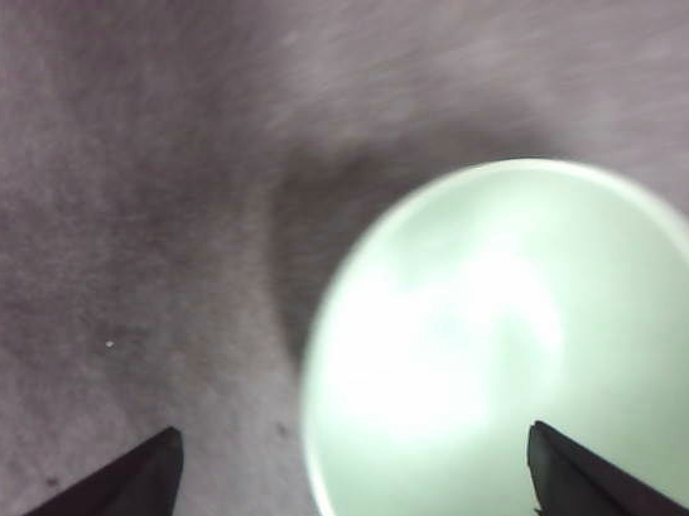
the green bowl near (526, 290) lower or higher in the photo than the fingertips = higher
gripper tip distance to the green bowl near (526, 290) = 10.3cm
